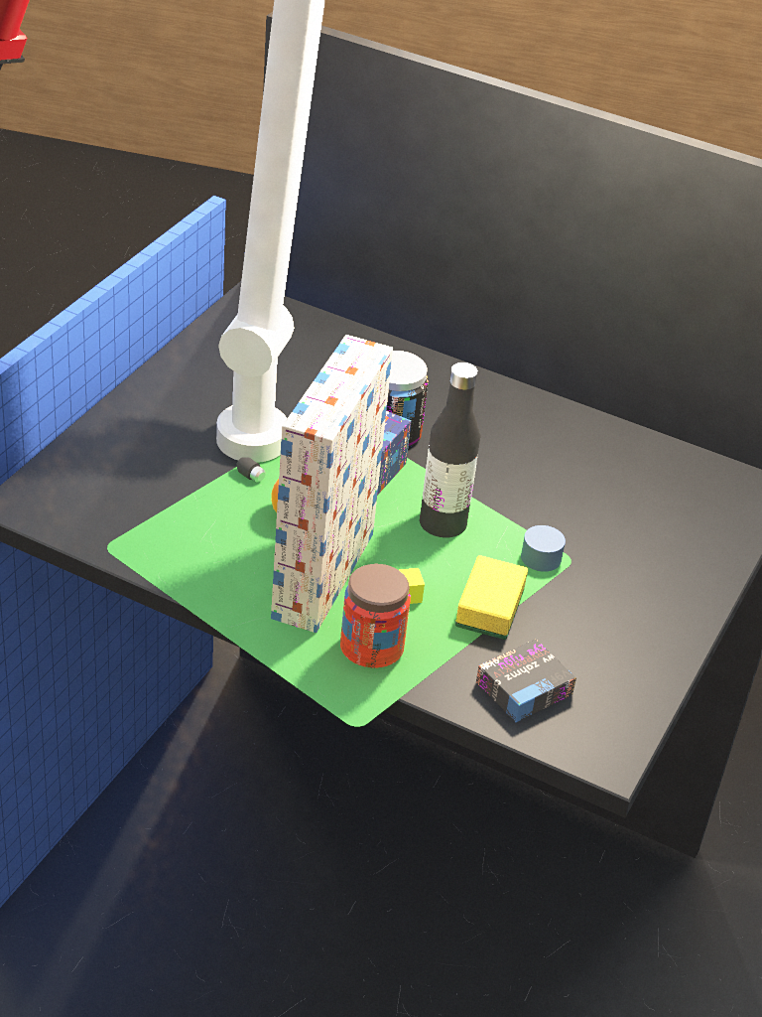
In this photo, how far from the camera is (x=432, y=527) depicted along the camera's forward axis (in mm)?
2070

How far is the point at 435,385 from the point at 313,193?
0.343 metres

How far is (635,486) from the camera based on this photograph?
7.173 feet

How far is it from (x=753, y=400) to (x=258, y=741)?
111.0 centimetres

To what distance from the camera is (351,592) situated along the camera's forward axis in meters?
1.839

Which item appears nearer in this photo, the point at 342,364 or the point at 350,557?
the point at 342,364

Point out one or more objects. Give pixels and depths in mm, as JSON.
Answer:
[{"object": "box", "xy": [525, 680], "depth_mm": 1857}]

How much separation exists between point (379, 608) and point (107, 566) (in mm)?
358

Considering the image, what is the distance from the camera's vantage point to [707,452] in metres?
2.256

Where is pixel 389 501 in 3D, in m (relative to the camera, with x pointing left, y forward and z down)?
(-0.011, 2.120, -0.009)

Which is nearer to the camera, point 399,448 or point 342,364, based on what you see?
point 342,364

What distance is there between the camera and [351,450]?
184.0 centimetres

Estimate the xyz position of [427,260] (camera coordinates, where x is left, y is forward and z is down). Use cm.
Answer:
(-6.5, 238.4, -35.0)

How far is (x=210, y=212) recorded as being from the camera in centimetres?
240.4

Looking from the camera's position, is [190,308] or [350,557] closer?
[350,557]

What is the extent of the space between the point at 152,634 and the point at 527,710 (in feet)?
3.445

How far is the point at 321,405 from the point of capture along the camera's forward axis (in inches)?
70.59

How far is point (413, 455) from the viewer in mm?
2197
